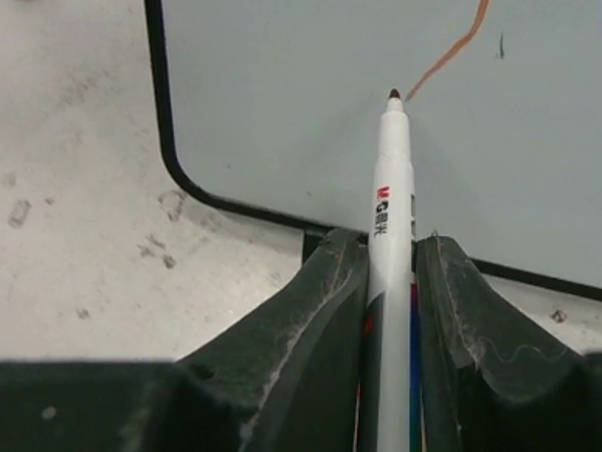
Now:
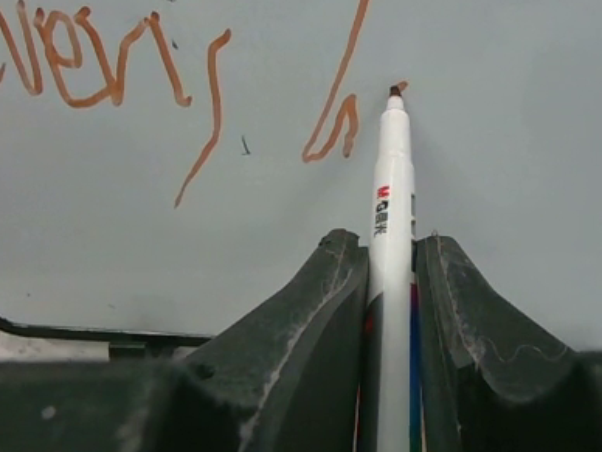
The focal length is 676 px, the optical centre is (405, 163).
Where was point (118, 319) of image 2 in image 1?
[311, 206]
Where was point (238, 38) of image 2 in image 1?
out of view
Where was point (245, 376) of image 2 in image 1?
on the gripper
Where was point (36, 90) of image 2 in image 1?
out of view
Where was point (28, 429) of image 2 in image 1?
on the gripper
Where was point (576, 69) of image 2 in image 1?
out of view
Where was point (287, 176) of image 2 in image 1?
[536, 84]
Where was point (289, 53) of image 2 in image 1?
out of view
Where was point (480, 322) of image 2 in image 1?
on the gripper
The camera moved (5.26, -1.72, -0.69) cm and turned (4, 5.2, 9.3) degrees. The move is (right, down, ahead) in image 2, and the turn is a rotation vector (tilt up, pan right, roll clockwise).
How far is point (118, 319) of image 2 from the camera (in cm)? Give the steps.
Match in image 1: (311, 206)
Lens distortion: small
Corrected for the turn = (311, 206) rotated by (-4, -5.2, -9.3) degrees = (259, 275)
Disparity in x = 259 - 118 = 141 px
Pixels from centre = 259 - 405 = -146 px
Depth = (focal length * move right - pixels from centre * move ahead) / disparity = (676 * 5.26 - (-146) * (-0.69)) / 141 = (3555.76 - 100.74) / 141 = 3455.02 / 141 = 24.5 cm
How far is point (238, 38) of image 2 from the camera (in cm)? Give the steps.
Match in image 1: out of view, so can't triangulate
Estimated depth ~ 18.2 cm
